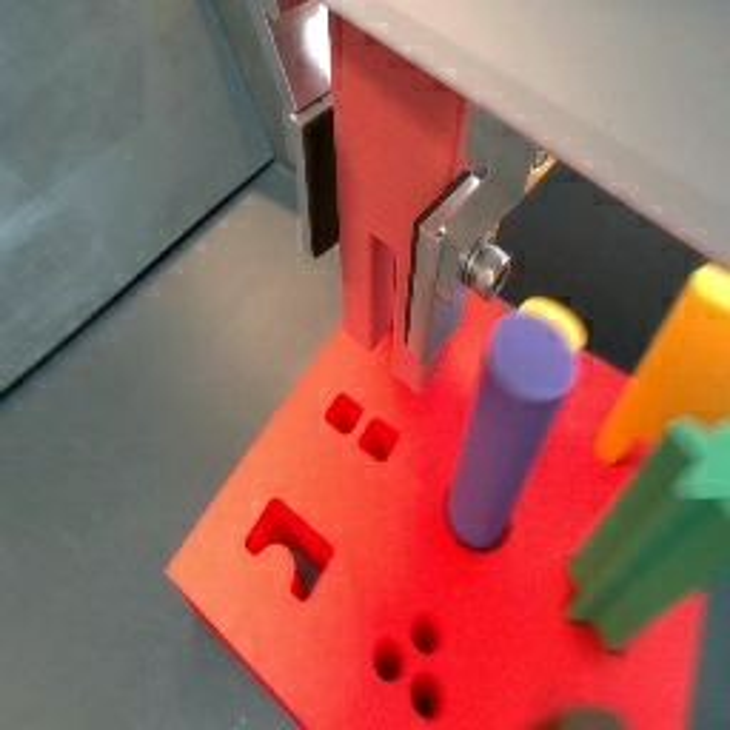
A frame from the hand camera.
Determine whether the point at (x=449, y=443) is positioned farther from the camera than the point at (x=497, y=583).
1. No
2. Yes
2. Yes
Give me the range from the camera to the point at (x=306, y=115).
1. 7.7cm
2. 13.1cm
2. 13.1cm
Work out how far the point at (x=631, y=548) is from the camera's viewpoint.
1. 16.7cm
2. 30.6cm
1. 16.7cm
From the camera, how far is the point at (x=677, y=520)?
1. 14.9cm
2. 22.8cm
1. 14.9cm
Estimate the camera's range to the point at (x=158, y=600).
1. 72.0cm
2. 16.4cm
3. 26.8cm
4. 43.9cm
3. 26.8cm
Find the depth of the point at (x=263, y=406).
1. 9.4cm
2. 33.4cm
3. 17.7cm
2. 33.4cm
